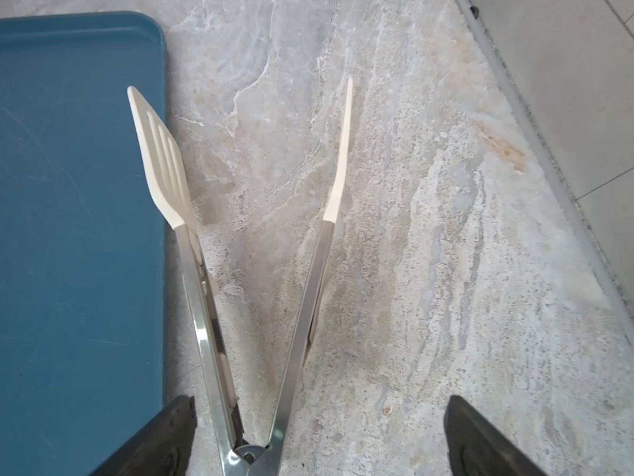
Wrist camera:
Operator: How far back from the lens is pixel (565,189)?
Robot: 28.5 centimetres from the camera.
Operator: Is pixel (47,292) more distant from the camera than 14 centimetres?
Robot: Yes.
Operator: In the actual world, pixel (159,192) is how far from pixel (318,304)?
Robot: It's about 11.3 centimetres.
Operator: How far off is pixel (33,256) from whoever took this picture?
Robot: Roughly 17.9 centimetres.
